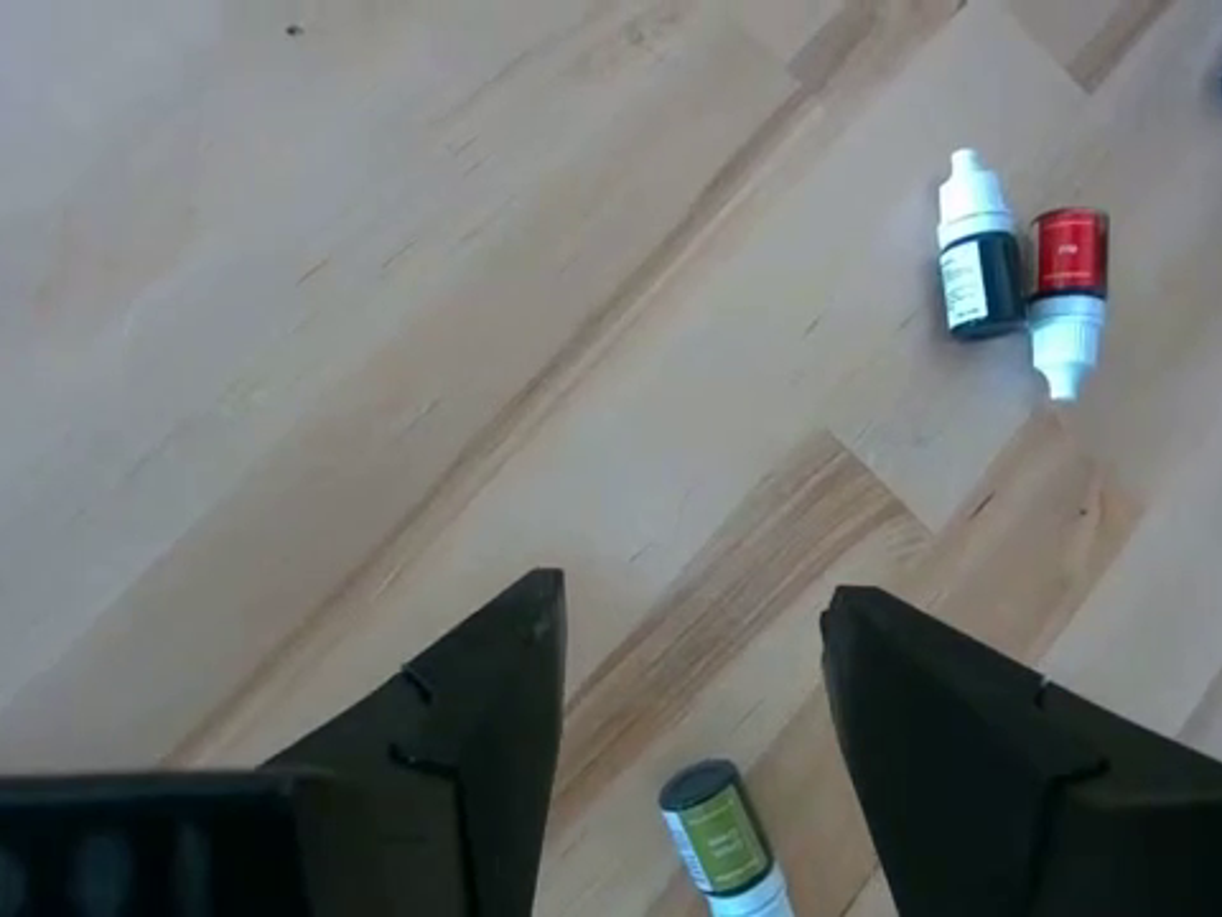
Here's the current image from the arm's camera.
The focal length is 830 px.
The overall length of the white cap seen at (1065, 317) works out to 2.8 cm.
